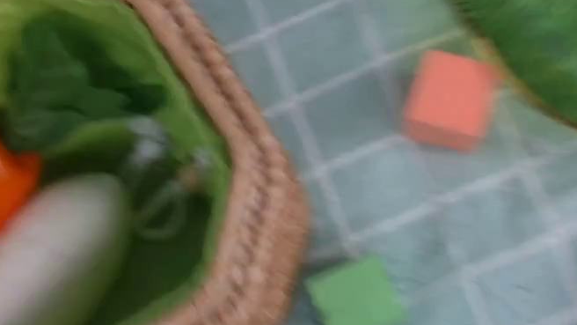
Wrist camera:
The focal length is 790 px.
From the spot at x=420, y=84, how far is the white radish at x=6, y=295?
=> ~8 inches
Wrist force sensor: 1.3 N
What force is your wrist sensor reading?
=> The wrist force sensor reads 1.3 N.
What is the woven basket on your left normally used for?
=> It is normally used for holding or carrying things.
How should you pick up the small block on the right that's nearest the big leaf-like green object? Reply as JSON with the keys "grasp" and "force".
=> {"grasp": "close the jaws on two opposite sides", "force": "gentle but firm"}
Which has the larger depth value, the spot at x=222, y=171 or the white radish at x=6, y=295?
=> the white radish at x=6, y=295
Depth to the spot at x=506, y=242, please.
=> ~16 inches
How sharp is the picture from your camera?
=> Quite blurry
From where this photo was taken, how far away is the spot at x=523, y=219?
=> ~16 inches
